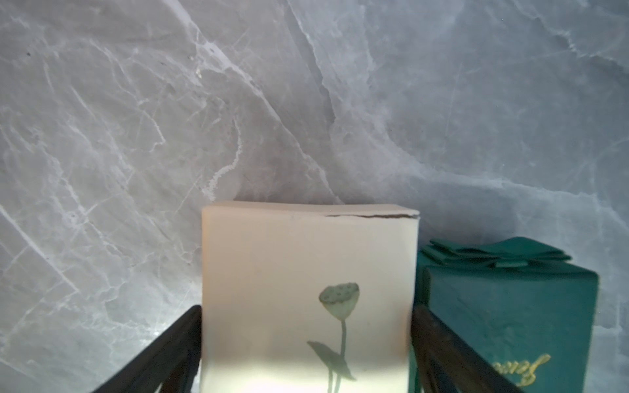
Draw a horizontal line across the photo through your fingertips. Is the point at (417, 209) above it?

yes

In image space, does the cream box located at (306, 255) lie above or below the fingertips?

above

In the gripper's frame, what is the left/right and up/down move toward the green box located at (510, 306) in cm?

8.8 to the right, 0.3 up

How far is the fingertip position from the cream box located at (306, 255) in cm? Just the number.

2.9

